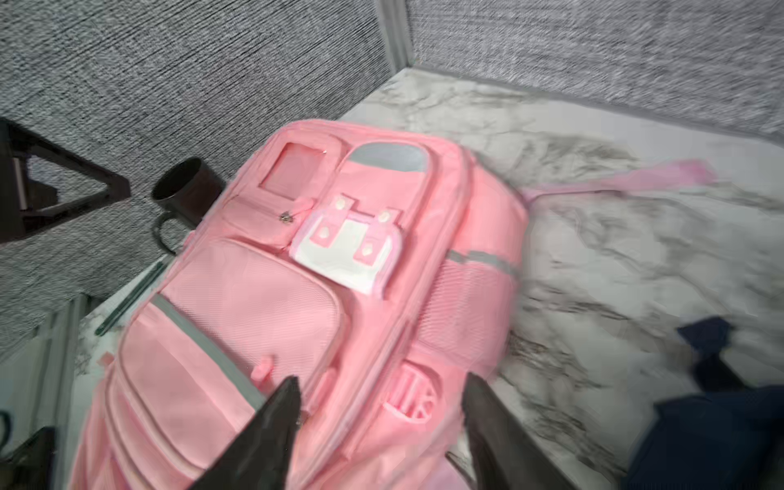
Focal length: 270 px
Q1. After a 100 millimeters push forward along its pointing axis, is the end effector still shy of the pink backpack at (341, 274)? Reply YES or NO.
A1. YES

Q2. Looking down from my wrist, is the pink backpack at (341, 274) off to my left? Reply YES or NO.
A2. YES

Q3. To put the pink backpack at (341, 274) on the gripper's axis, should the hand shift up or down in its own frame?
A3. down

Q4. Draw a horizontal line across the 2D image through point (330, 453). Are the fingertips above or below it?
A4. above

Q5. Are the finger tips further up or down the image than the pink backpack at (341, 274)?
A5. down

